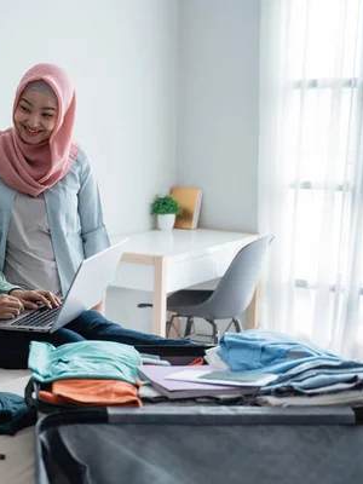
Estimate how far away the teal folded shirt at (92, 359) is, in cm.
176.0
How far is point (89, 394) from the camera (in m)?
1.602
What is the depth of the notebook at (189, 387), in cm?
162.3
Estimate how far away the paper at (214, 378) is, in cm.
166.3
